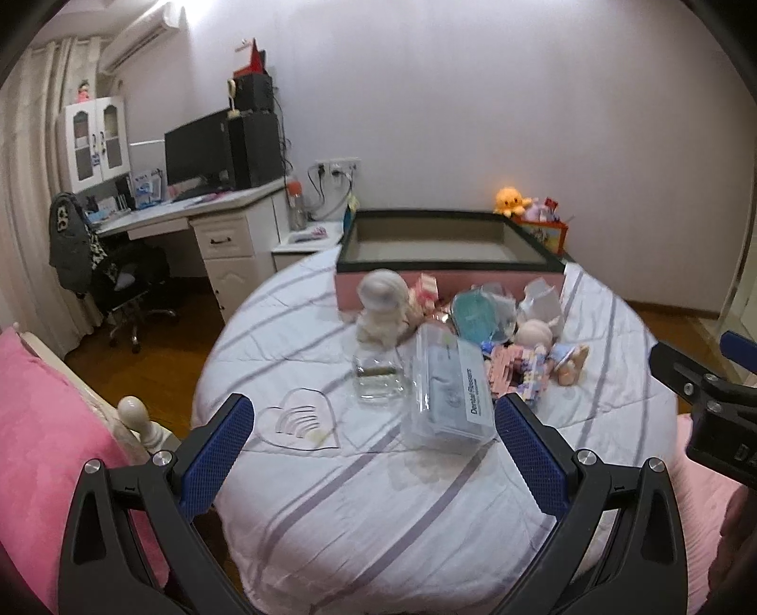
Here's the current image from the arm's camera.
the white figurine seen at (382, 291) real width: 4.2 centimetres
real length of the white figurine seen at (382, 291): 7.5 centimetres
